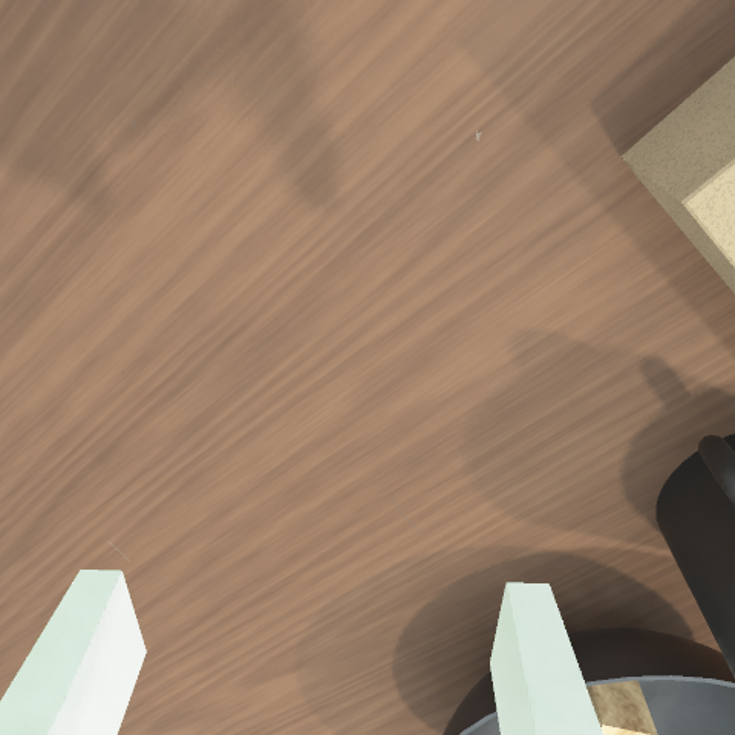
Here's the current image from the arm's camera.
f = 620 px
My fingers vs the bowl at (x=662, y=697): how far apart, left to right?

About 175 millimeters right.

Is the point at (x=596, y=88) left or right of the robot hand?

Right, I think.

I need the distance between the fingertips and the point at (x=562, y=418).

Approximately 173 millimeters.

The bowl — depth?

353 millimeters.

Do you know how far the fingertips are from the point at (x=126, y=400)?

I estimate 174 millimeters.

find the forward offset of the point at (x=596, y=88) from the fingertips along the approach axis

Around 139 millimeters forward.

